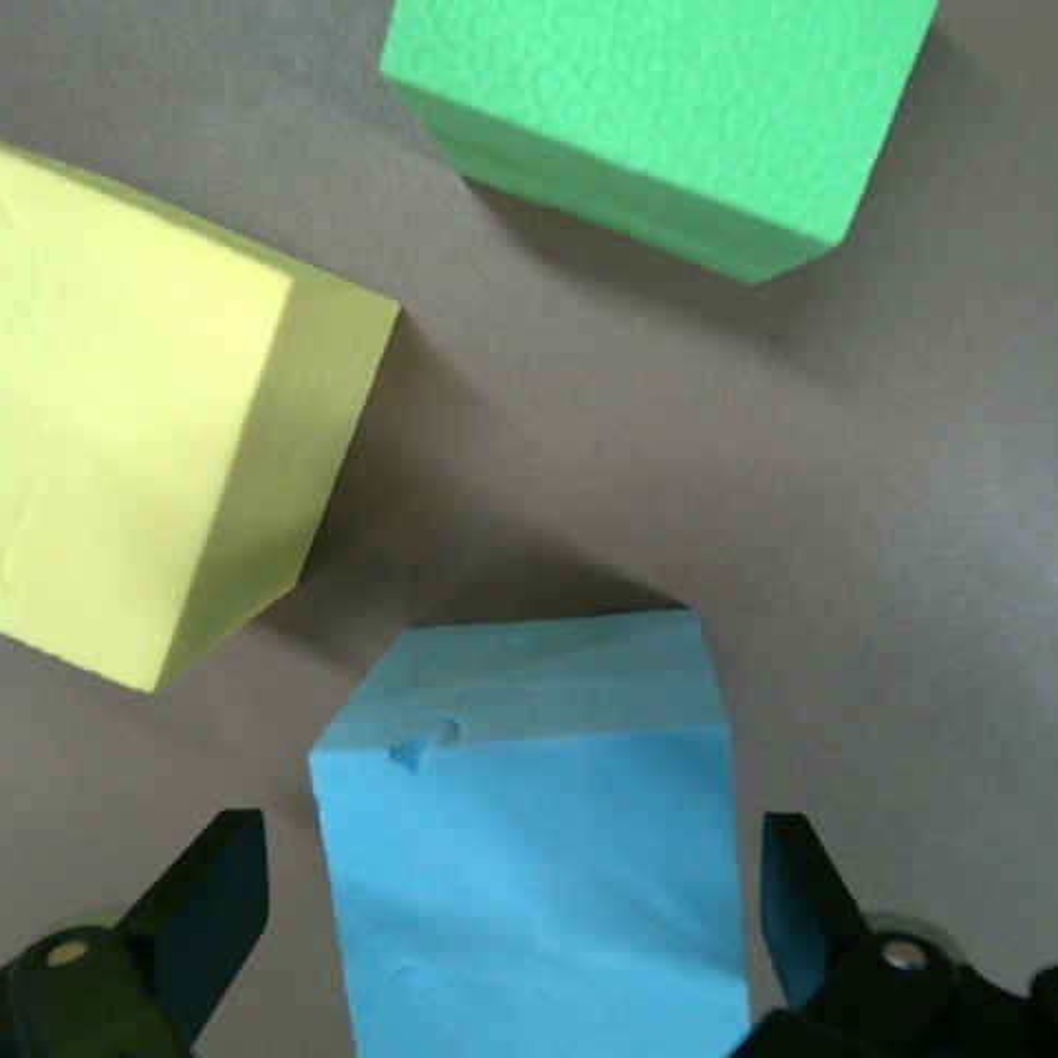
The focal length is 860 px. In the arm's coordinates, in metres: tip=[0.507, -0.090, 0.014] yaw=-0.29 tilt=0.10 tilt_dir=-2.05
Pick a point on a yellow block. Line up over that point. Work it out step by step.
Yellow block: at (111, 391)
Spot straight below the gripper: (513, 861)
Offset right in the image ≈ -0.047 m
Offset up in the image ≈ 0.090 m
Image right, in the arm's axes = (cos(yaw), sin(yaw)) = (cos(-0.29), sin(-0.29)) = (0.958, -0.286)
Image up, in the arm's axes = (-sin(yaw), cos(yaw)) = (0.286, 0.958)
Move = offset right × image right + offset up × image up = -0.047 × (0.958, -0.286) + 0.090 × (0.286, 0.958) = (-0.019, 0.100) m
Target = tip + move = (0.507, -0.090) + (-0.019, 0.100) = (0.488, 0.010) m
Distance to move = √((-0.019)² + 0.100²) = 0.102 m
Lined up to begin with (within 0.02 m)? 0.102 ≥ 0.02, so no
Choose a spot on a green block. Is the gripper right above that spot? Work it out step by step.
Green block: at (708, 131)
Spot straight below the gripper: (513, 861)
Offset right in the image ≈ 0.030 m
Offset up in the image ≈ 0.120 m
Image right, in the arm's axes = (cos(yaw), sin(yaw)) = (cos(-0.29), sin(-0.29)) = (0.958, -0.286)
Image up, in the arm's axes = (-sin(yaw), cos(yaw)) = (0.286, 0.958)
Move = offset right × image right + offset up × image up = 0.030 × (0.958, -0.286) + 0.120 × (0.286, 0.958) = (0.063, 0.106) m
Target = tip + move = (0.507, -0.090) + (0.063, 0.106) = (0.570, 0.016) m
Distance to move = √(0.063² + 0.106²) = 0.123 m
Lined up (within 0.02 m)? 0.123 ≥ 0.02, so no
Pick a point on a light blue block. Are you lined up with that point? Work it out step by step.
Light blue block: at (527, 816)
Spot straight below the gripper: (513, 861)
Offset right in the image ≈ 0.006 m
Offset up in the image ≈ 0.031 m
Image right, in the arm's axes = (cos(yaw), sin(yaw)) = (cos(-0.29), sin(-0.29)) = (0.958, -0.286)
Image up, in the arm's axes = (-sin(yaw), cos(yaw)) = (0.286, 0.958)
Move = offset right × image right + offset up × image up = 0.006 × (0.958, -0.286) + 0.031 × (0.286, 0.958) = (0.015, 0.028) m
Target = tip + move = (0.507, -0.090) + (0.015, 0.028) = (0.522, -0.062) m
Distance to move = √(0.015² + 0.028²) = 0.032 m
Lined up (within 0.02 m)? 0.032 ≥ 0.02, so no
